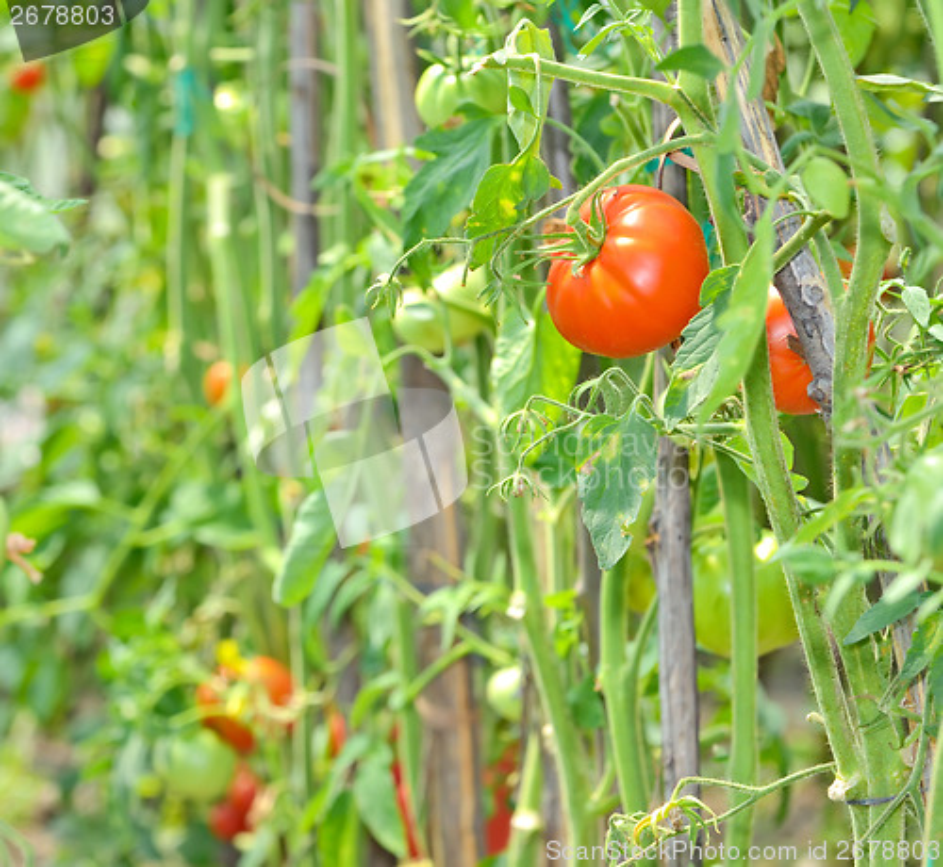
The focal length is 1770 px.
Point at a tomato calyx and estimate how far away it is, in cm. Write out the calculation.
Location: (579, 236)
Endpoints: (566, 257), (600, 193)
Size in pixels = sqrt((600 - 566)^2 + (257 - 193)^2) = 72 px
Physical size: about 3.1 cm
Distance = focal length * physical size / size in pixels = 1770 * 3.1 / 72 = 76.2 cm
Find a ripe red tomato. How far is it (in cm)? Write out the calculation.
Location: (632, 276)
Endpoints: (585, 349), (679, 202)
Size in pixels = sqrt((679 - 585)^2 + (349 - 202)^2) = 174 px
Physical size: about 7.4 cm
Distance = focal length * physical size / size in pixels = 1770 * 7.4 / 174 = 75.3 cm
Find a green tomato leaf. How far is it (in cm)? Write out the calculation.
Location: (613, 479)
Endpoints: (604, 568), (627, 413)
Size in pixels = sqrt((627 - 604)^2 + (568 - 413)^2) = 157 px
Physical size: about 6.4 cm
Distance = focal length * physical size / size in pixels = 1770 * 6.4 / 157 = 72.2 cm
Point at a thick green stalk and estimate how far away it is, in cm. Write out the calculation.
Location: (742, 639)
Endpoints: (727, 455), (742, 862)
Size in pixels = sqrt((742 - 727)^2 + (862 - 455)^2) = 407 px
Physical size: about 19.5 cm
Distance = focal length * physical size / size in pixels = 1770 * 19.5 / 407 = 84.8 cm
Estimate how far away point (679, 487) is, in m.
0.920
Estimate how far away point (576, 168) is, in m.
0.979
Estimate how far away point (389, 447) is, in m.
1.239
